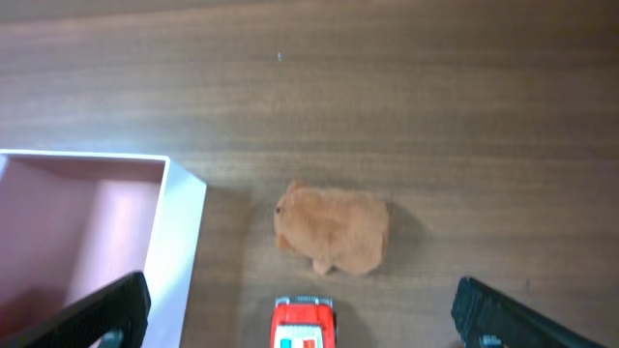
### what depth is the red toy truck at
Round it.
26 cm.

### From the wrist cam's point of view, where is the red toy truck relative to the gripper's aim, horizontally and vertically? Round it.
0 cm left and 16 cm down.

